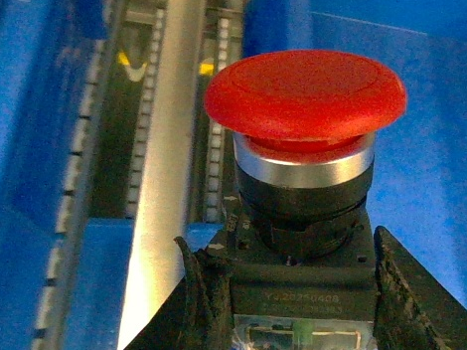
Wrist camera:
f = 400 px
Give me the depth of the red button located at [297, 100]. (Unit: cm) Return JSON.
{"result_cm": 6.9}
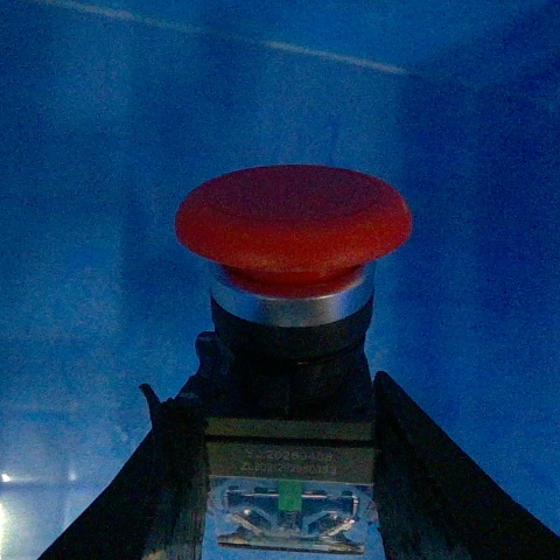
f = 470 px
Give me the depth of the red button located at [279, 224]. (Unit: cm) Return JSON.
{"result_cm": 7.0}
